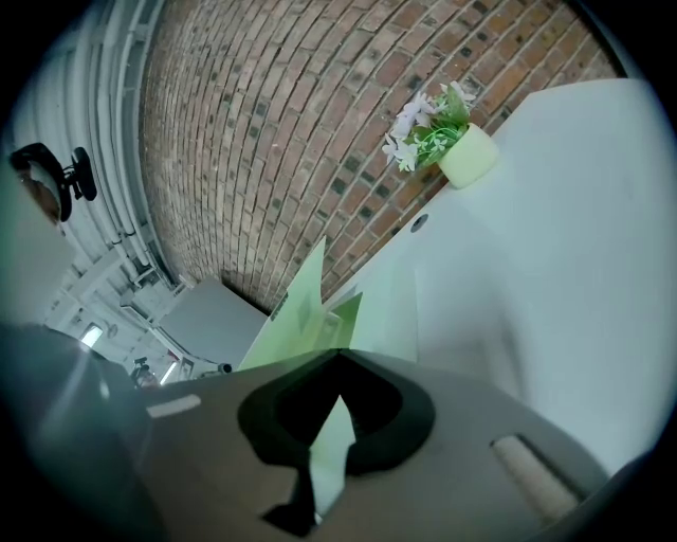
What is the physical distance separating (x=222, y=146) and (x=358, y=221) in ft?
2.01

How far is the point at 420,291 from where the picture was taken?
0.746 ft

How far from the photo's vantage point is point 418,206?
424 mm

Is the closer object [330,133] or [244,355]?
[330,133]

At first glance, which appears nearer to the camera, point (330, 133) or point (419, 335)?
point (419, 335)

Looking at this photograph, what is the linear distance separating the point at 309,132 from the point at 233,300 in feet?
3.52

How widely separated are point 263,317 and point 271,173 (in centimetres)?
91.2

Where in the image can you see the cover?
(302, 303)

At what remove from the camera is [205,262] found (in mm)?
1030

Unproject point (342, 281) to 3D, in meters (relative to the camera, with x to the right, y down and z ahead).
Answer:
(0.014, 0.041, 0.711)

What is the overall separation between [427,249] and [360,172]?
0.30m

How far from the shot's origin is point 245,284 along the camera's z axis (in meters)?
1.01

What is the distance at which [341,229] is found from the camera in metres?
0.55

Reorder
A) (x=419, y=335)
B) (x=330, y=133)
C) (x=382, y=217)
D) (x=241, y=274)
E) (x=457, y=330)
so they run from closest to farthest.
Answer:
1. (x=457, y=330)
2. (x=419, y=335)
3. (x=330, y=133)
4. (x=382, y=217)
5. (x=241, y=274)

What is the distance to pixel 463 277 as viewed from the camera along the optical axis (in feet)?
0.54

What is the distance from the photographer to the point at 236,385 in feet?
0.17

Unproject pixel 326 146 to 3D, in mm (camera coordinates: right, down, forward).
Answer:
(-36, -359, 389)

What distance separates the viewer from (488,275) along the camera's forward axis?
13.5 centimetres
